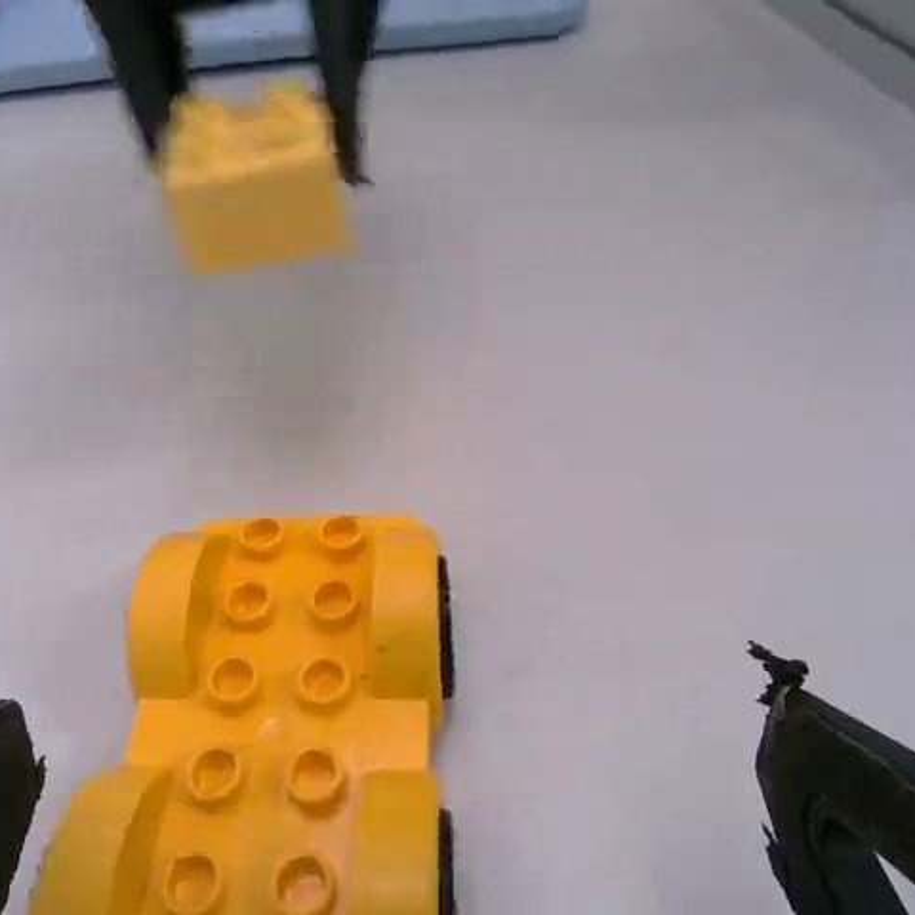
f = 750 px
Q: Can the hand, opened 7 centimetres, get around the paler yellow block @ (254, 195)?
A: Yes
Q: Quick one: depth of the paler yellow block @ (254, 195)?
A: About 12.9 centimetres
